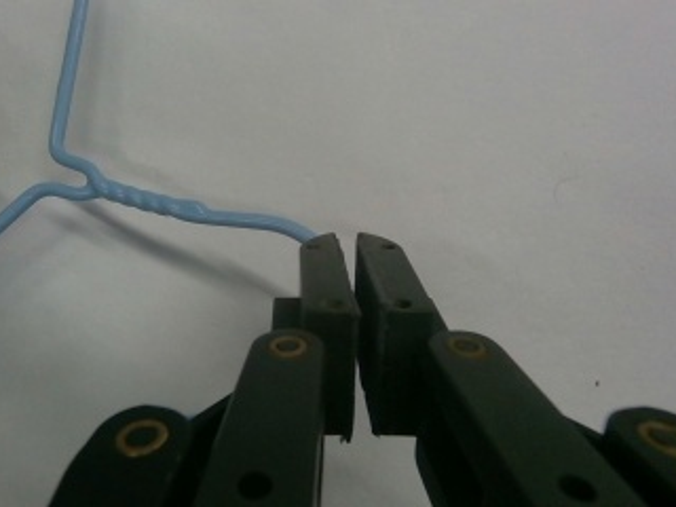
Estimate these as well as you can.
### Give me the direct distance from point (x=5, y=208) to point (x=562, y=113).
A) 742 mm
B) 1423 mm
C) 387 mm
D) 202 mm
D

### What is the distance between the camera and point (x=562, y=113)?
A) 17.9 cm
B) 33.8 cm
A

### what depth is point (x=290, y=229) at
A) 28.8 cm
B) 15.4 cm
B

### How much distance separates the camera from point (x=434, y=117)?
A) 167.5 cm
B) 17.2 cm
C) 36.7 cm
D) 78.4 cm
B

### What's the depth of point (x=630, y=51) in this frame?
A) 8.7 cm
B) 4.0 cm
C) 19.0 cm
C

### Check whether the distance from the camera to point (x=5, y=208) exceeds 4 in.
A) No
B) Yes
B

